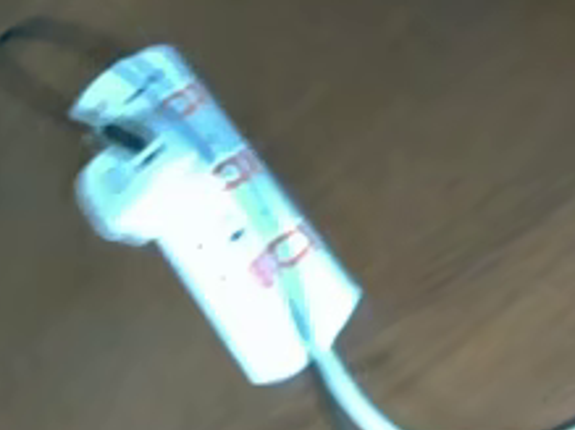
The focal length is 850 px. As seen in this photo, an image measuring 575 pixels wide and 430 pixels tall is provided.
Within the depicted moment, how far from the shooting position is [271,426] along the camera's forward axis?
0.457 m

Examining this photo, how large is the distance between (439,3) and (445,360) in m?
0.192

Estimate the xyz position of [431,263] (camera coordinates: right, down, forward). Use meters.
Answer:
(0.073, 0.024, 0.445)

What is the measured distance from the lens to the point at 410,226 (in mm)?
452

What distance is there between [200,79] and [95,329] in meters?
0.160

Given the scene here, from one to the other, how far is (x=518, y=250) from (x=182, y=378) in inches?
7.59

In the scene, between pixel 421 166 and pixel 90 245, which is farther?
pixel 90 245

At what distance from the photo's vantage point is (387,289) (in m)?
0.450

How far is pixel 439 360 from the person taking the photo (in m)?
0.435

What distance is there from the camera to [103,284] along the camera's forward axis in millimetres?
506

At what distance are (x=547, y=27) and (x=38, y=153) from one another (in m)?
0.316

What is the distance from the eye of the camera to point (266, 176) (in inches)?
18.16

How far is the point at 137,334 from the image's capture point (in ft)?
1.616

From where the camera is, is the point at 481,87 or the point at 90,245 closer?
the point at 481,87

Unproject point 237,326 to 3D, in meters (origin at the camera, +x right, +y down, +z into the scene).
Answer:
(-0.026, 0.057, 0.448)

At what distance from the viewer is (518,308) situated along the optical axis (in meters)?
0.428

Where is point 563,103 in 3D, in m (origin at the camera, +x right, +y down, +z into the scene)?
(0.140, -0.057, 0.438)

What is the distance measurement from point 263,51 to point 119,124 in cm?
9.5

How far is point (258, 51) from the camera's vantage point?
0.501 metres

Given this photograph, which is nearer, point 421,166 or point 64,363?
point 421,166

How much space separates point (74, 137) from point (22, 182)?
4.6 cm
